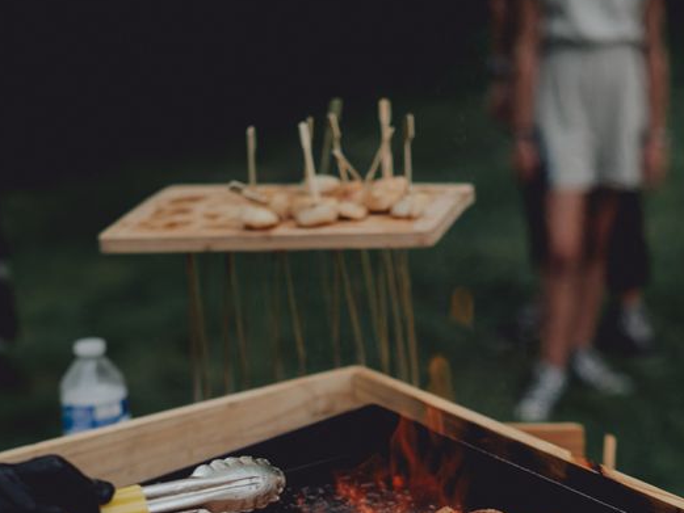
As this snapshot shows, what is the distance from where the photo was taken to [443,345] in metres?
6.09

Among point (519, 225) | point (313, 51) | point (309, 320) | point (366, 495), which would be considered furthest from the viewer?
point (313, 51)

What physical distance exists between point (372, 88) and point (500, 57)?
8860 mm

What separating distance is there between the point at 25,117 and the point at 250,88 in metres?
2.61

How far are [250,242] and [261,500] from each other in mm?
770

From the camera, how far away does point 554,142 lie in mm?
4872

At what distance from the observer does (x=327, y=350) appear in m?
6.33

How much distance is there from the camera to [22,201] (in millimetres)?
10327

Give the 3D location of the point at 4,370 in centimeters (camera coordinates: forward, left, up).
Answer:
(580, 172, -58)

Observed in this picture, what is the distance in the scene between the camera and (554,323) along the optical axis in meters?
5.11

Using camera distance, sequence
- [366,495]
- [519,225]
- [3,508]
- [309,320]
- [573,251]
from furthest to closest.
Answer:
1. [519,225]
2. [309,320]
3. [573,251]
4. [366,495]
5. [3,508]

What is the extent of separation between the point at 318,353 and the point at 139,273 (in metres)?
2.21

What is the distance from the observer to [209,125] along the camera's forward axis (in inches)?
499

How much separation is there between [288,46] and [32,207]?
3.77 metres

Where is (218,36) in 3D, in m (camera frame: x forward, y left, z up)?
(12.33, 1.33, 2.38)

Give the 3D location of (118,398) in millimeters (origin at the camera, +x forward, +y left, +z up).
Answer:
(3127, 612, -389)

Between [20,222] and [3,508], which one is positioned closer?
[3,508]

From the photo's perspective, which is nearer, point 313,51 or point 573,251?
point 573,251

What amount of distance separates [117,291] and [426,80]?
770 cm

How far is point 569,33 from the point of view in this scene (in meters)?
4.78

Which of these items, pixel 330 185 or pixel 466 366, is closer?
pixel 330 185

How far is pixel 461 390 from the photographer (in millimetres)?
5454

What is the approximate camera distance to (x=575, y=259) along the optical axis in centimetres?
500
